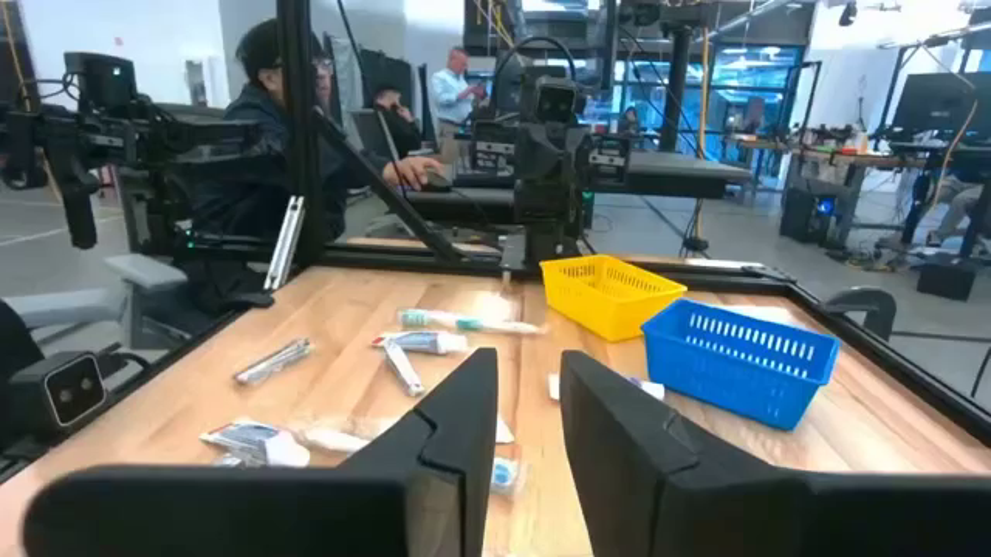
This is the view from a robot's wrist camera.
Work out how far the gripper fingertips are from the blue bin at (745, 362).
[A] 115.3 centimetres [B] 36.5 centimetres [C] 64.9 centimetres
[B] 36.5 centimetres
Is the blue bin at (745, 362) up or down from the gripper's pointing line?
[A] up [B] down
[B] down
